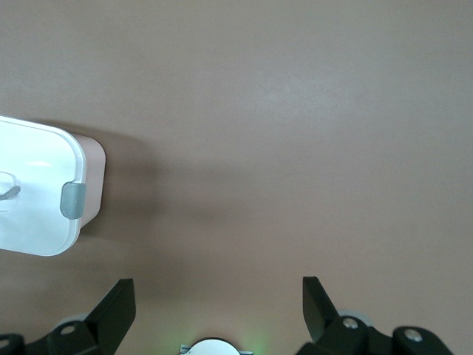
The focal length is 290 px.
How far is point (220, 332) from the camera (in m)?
0.71
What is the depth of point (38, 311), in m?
0.72
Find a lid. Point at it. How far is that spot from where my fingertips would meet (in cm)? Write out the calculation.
Where the fingertips would meet: pixel (219, 282), depth ≈ 16.4 cm
Lid: pixel (41, 157), depth ≈ 48.8 cm
Forward = object depth − fingertip depth = 48.8 − 16.4 = 32.4 cm
Right of the fingertips ≈ -32.8 cm
Down from the fingertips ≈ -9.7 cm
Straight-line distance = √(forward² + right² + down²) = √(32.4² + (-32.8)² + (-9.7)²) = 47.1 cm
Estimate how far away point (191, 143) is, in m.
0.63
